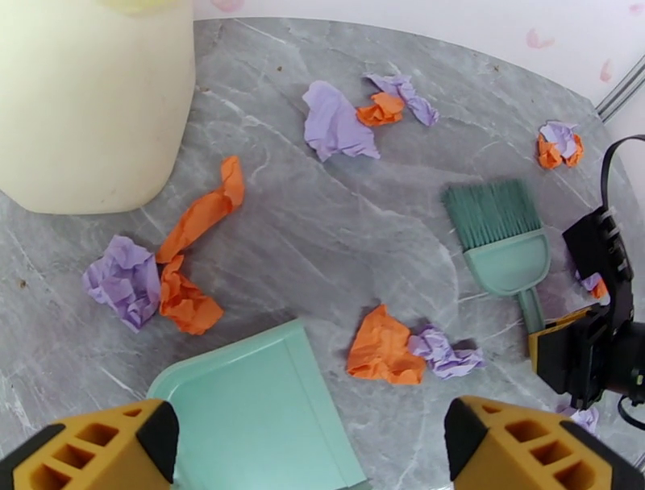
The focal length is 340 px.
3D distance between the spot at pixel (x=346, y=35) and the spot at pixel (x=255, y=114) (inches) = 7.4
3D distance between the spot at pixel (x=93, y=60) and the spot at pixel (x=280, y=41) (inches) = 11.4
3D distance between the spot at pixel (x=207, y=137) and the spot at pixel (x=268, y=147) (inches) = 2.3
